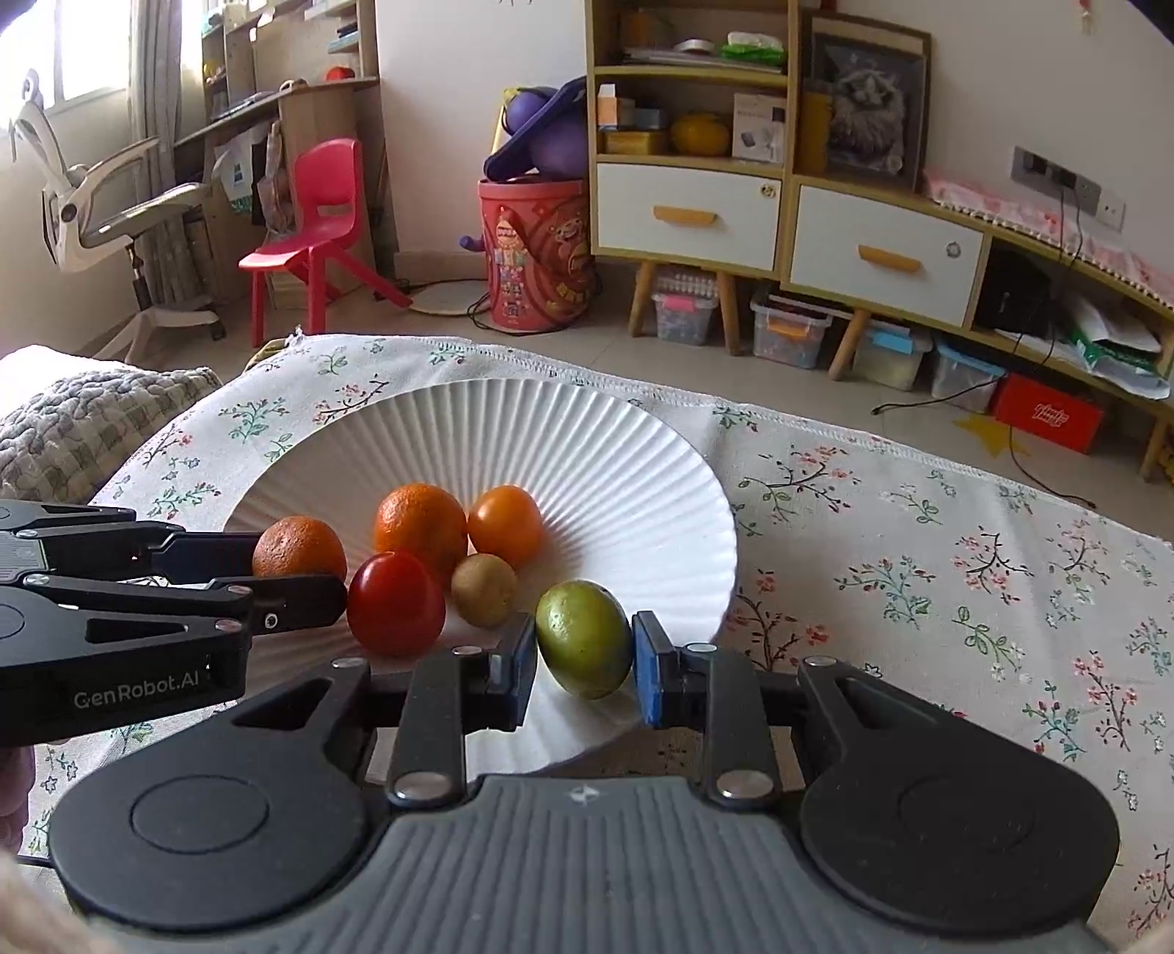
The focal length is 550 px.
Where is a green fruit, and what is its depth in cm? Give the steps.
Position in the image: (585, 637)
Edge pixels: (560, 584), (610, 693)
Size in pixels = √((610 - 560)² + (693 - 584)²) = 120 px
Actual size ≈ 3.0 cm
Depth = focal length × actual size / size in pixels = 550 × 3.0 / 120 = 13.8 cm
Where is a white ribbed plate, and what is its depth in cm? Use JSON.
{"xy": [633, 508], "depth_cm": 22.6}
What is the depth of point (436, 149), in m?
1.257
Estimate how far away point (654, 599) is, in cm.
18.6
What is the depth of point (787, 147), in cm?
76.4
